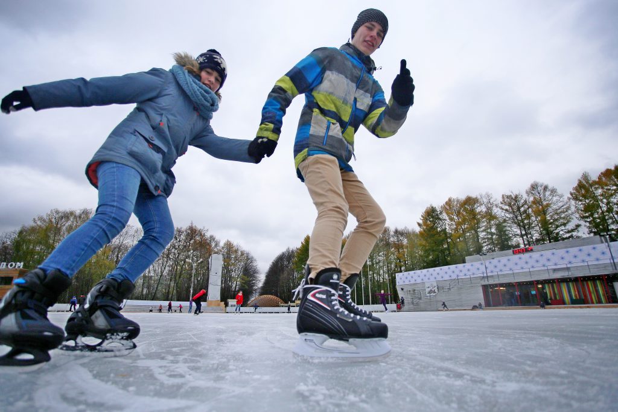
In the real scene, the blue jeans at <113, 222> and the black glove at <403, 87> are separated by 1.37 m, point to point.
Taking depth into account, the skate boot at <334, 323> and the striped winter jacket at <331, 104> are 1.02 m apart.
Relative to the camera, the black glove at <403, 87> sits at a depth of 1.66 m.
